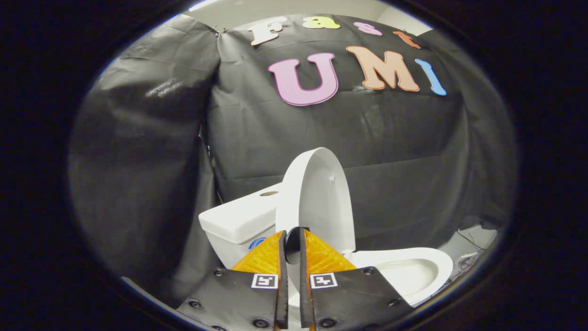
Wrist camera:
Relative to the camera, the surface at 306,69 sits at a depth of 58 centimetres.
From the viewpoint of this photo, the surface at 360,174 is 60 centimetres away.
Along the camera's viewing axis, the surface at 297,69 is 58 centimetres out.
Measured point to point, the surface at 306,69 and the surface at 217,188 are 77 centimetres apart.
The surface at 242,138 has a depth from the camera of 64 centimetres.
